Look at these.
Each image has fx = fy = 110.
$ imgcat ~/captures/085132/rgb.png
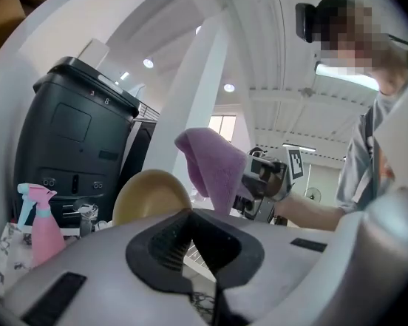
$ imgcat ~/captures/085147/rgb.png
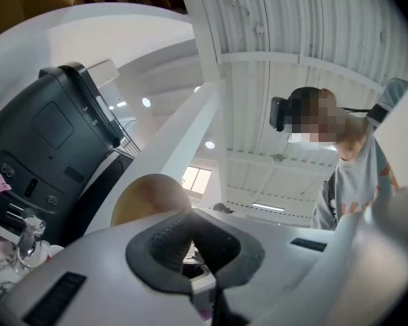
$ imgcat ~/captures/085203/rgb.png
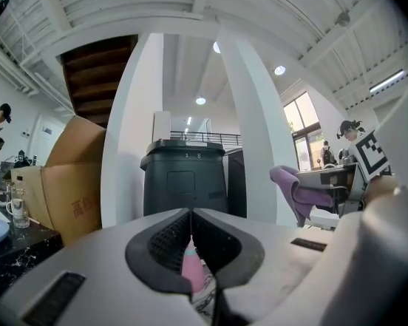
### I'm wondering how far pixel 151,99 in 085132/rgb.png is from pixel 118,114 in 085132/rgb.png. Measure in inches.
221.6

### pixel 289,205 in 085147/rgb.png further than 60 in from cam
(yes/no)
yes

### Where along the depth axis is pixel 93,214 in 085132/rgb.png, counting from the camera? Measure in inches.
6.5

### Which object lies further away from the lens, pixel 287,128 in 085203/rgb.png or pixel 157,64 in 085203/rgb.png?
pixel 157,64 in 085203/rgb.png

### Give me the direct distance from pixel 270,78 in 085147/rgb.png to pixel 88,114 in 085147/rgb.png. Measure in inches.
75.9

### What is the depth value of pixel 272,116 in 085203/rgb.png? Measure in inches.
21.0

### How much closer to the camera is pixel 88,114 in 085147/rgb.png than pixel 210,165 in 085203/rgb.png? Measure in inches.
15.5

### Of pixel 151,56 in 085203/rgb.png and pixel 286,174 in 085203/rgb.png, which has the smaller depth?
pixel 286,174 in 085203/rgb.png

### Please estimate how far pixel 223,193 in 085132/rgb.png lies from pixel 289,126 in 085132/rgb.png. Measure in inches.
147.5

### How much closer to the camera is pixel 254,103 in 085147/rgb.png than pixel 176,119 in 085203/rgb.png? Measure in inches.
138.5

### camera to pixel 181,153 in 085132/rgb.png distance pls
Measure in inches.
19.6

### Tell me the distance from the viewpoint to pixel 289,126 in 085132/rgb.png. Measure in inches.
108.8

